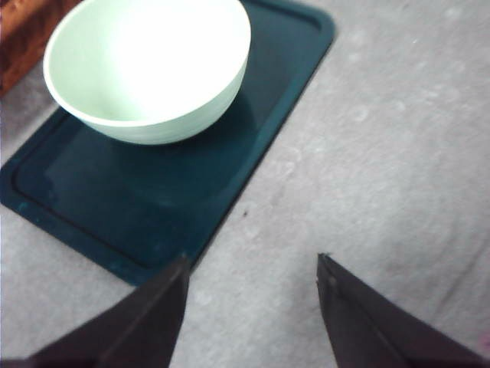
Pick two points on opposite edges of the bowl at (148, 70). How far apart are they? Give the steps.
True size ≈ 12.3 cm
Edges: (44, 72), (244, 72)
Size in pixels = 244 - 44 = 200 px
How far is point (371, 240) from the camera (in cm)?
22.1
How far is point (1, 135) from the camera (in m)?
0.272
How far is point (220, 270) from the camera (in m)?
0.218
